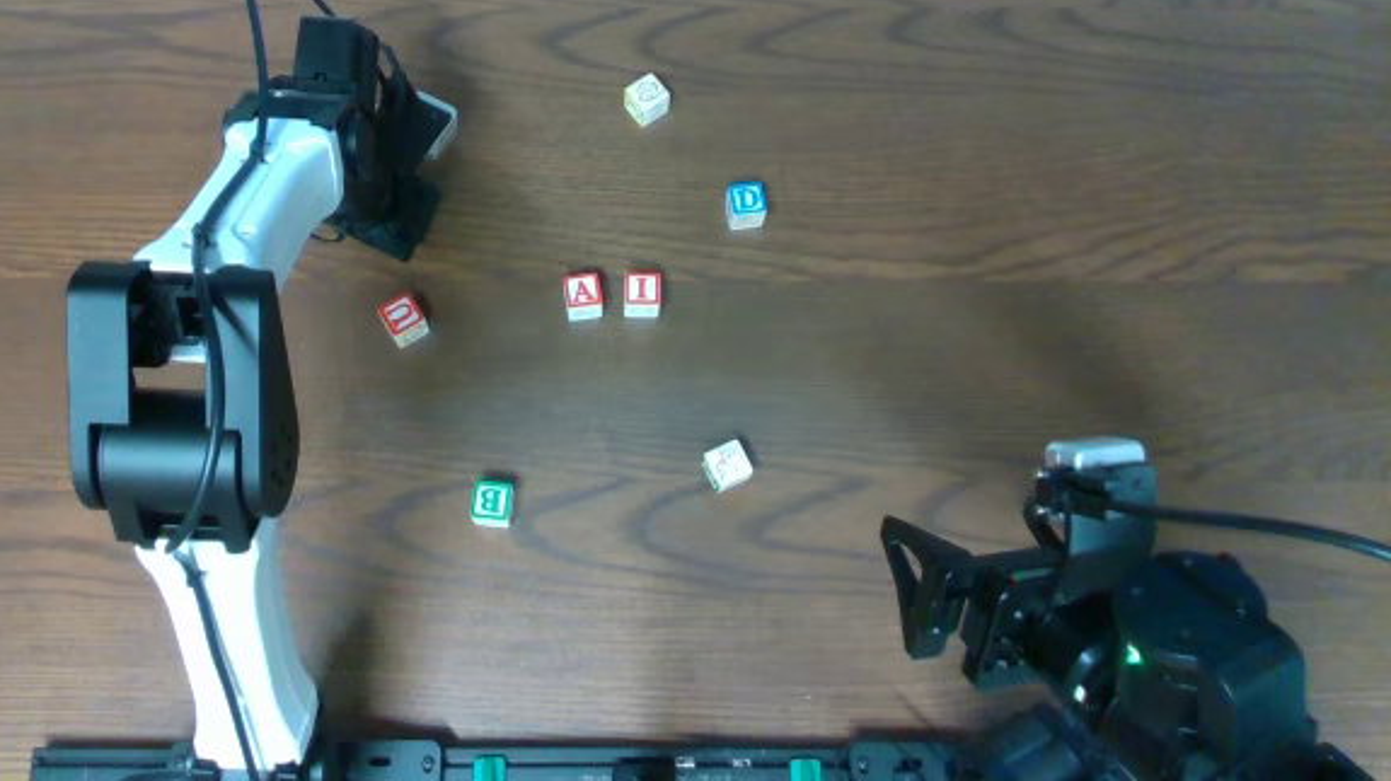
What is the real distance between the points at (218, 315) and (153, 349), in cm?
6.8
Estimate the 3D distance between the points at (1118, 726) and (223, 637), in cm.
45.2
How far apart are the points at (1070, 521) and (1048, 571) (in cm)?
9.1
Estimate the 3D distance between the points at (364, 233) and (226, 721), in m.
0.386
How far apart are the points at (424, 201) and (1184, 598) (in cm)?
61.0
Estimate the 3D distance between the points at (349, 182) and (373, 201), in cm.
10.3
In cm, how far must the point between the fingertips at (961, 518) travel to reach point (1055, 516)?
5.3
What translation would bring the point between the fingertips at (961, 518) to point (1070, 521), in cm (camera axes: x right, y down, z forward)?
5.7, -0.1, -1.8
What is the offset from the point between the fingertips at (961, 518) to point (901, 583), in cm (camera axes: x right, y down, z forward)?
-4.6, 3.0, -4.0
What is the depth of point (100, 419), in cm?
52.3
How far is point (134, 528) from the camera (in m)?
0.546
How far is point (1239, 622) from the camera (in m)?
0.434
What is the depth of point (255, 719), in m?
0.642
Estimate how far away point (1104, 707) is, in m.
0.515
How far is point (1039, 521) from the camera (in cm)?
65.7
